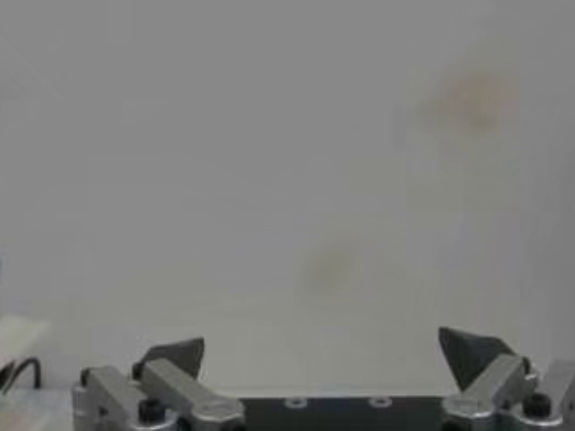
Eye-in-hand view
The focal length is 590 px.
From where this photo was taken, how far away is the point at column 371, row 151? About 62.2 centimetres from the camera.
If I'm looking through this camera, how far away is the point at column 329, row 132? It's about 62.1 centimetres away.
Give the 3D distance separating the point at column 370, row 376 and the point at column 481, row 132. That's roughly 30.1 centimetres.
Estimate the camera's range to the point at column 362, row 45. I'd say 60.0 centimetres.
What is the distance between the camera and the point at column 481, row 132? Close to 60.9 centimetres.
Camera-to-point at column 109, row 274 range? 67.4 centimetres from the camera.
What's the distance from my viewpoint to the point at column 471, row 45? Somewhere near 59.1 centimetres.
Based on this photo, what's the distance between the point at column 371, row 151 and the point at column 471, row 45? Around 14.7 centimetres.
